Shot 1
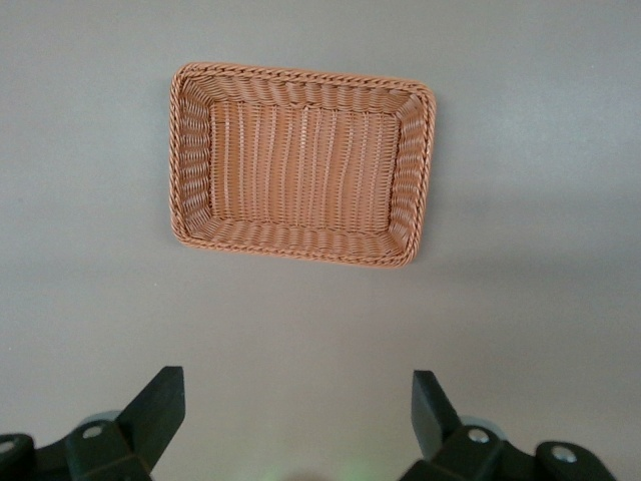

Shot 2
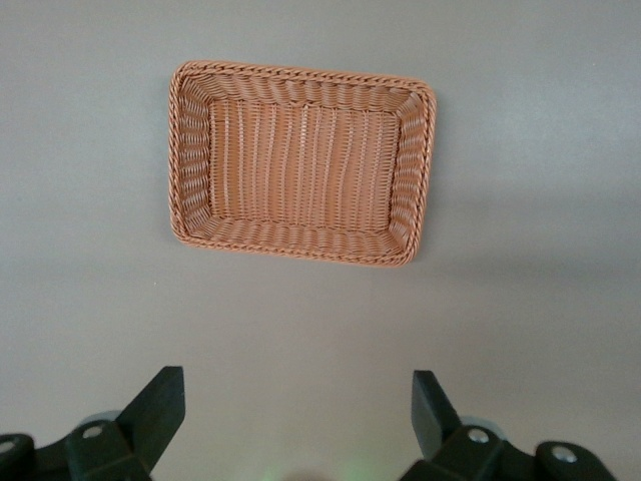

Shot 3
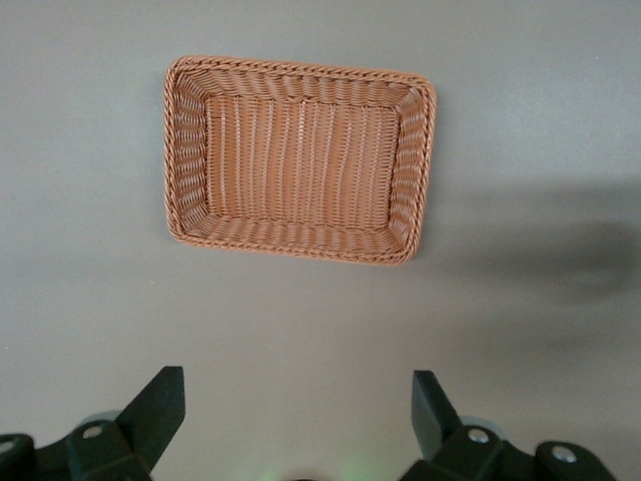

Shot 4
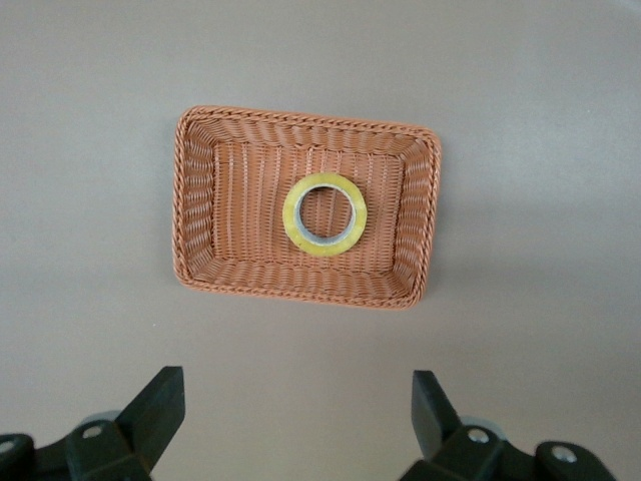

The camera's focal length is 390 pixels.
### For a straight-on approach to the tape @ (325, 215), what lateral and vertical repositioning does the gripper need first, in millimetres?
right: 12, up: 68

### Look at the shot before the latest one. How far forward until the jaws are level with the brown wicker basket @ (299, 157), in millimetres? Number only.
408

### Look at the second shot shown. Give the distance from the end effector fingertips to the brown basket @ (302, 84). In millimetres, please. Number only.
435

